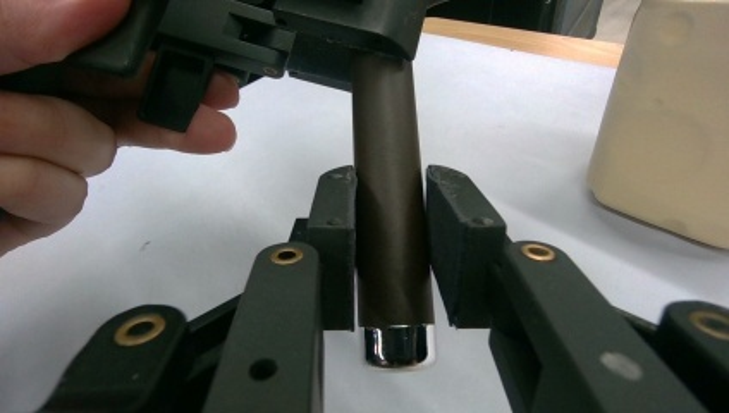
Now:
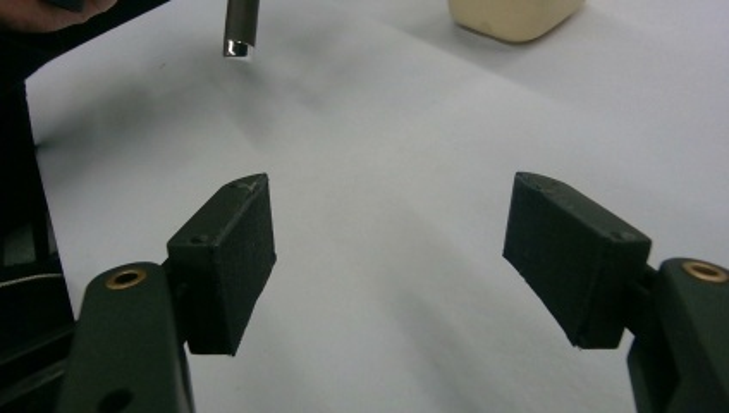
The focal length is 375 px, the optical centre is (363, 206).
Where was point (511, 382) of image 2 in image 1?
out of view
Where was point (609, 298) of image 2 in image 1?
on the gripper
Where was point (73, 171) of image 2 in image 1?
out of view
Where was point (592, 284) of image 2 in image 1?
on the gripper
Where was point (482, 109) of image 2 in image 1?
out of view
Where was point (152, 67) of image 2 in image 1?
[126, 249]
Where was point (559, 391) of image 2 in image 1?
out of view
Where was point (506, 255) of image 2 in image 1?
on the gripper
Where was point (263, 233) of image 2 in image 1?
on the gripper
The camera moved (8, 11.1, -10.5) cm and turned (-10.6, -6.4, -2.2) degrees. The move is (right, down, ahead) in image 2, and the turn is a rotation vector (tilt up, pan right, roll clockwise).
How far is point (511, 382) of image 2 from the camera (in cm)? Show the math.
In image 1: out of view, so can't triangulate
Estimated depth ≈ 14.1 cm
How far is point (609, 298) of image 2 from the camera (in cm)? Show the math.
In image 1: it moves with the camera, so can't triangulate
Estimated depth ≈ 7.4 cm
